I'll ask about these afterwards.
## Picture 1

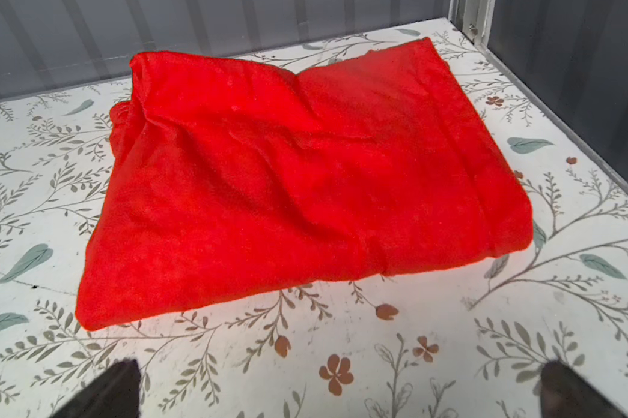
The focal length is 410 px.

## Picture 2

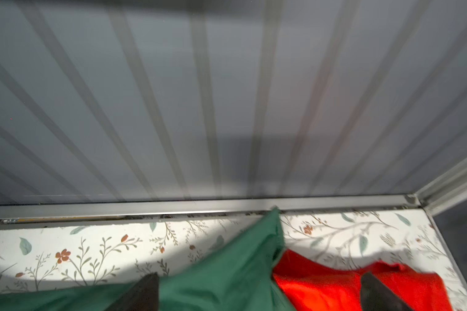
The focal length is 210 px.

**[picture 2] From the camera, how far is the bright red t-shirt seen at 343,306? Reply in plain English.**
Roughly 25.9 centimeters.

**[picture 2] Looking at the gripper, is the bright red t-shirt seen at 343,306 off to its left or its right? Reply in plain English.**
right

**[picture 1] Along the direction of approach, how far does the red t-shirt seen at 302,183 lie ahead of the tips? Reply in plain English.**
Looks like 14.4 centimeters.

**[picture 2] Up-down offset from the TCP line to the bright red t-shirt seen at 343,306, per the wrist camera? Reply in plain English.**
17.4 centimeters down.

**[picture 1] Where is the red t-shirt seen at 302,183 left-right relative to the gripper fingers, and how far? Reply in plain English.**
Roughly 2.0 centimeters to the left for the red t-shirt seen at 302,183.

